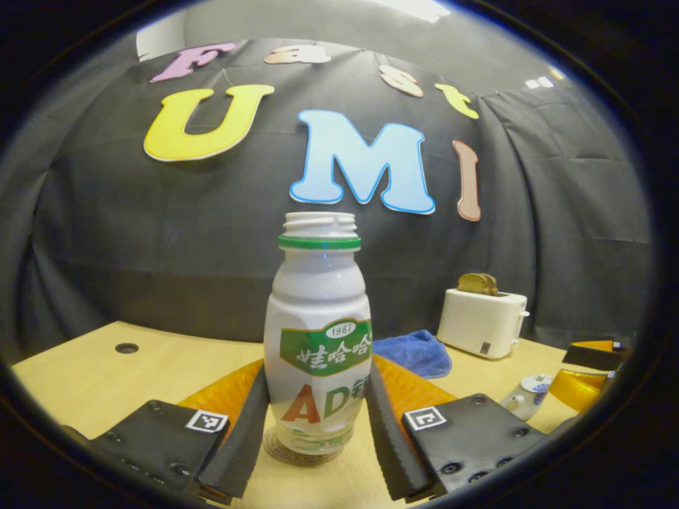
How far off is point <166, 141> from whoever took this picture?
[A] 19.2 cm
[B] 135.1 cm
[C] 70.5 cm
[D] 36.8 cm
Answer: D
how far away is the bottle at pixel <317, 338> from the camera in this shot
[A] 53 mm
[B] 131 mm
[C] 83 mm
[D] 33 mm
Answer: C
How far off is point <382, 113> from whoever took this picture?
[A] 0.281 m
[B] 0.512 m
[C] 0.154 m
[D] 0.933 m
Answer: B
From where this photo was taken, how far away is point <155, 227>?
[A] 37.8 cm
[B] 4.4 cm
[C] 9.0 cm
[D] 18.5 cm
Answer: A
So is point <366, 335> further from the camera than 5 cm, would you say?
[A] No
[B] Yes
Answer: B
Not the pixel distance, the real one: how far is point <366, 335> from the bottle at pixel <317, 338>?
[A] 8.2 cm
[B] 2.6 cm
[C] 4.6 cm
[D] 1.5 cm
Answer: B
